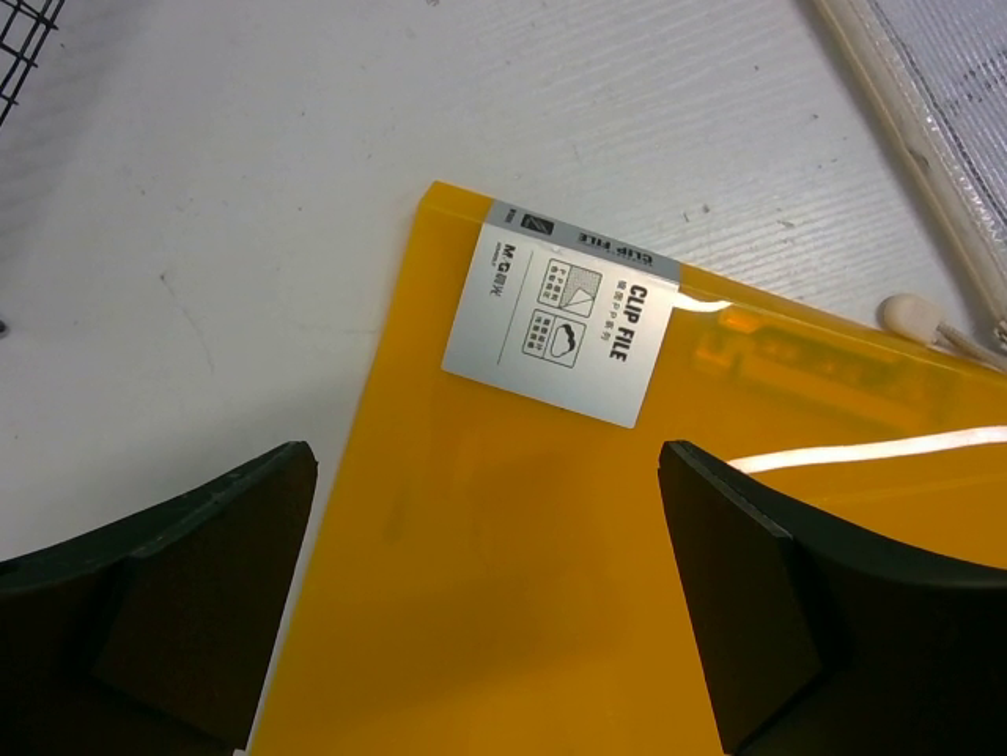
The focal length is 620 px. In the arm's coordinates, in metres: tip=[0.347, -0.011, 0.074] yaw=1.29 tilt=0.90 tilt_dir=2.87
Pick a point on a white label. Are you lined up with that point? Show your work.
White label: at (560, 326)
Spot straight below the gripper: (494, 433)
Error right in the image: about 0.024 m
Error up in the image: about 0.037 m
Image right, in the arm's axes = (cos(yaw), sin(yaw)) = (cos(1.29), sin(1.29)) = (0.277, 0.961)
Image up, in the arm's axes = (-sin(yaw), cos(yaw)) = (-0.961, 0.277)
Move = error right * image right + error up * image up = 0.024 * (0.277, 0.961) + 0.037 * (-0.961, 0.277) = (-0.029, 0.033) m
Target = tip + move = (0.347, -0.011) + (-0.029, 0.033) = (0.318, 0.022) m
Length of the move = sqrt((-0.029)^2 + 0.033^2) = 0.044 m
Lined up (within 0.02 m)? 0.044 >= 0.02, so no
